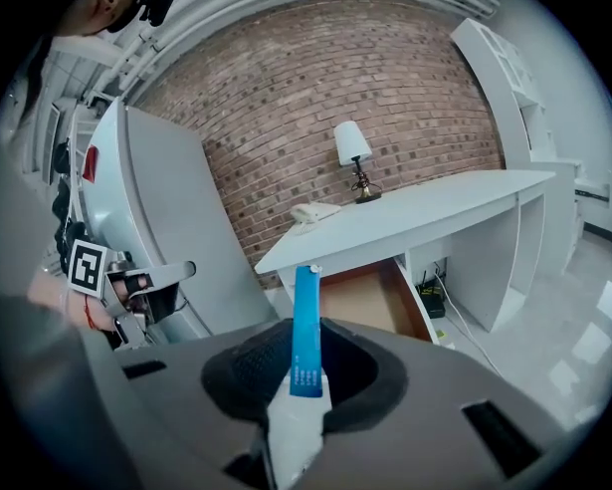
camera range to the surface at (240, 137) (mm) ... 742
d(the surface at (238, 225), the lamp at (352, 154)) (mm) ... 765
true distance the surface at (256, 177) to the surface at (176, 283) (mm) ... 764
the lamp at (352, 154) z-depth (mm) ... 593
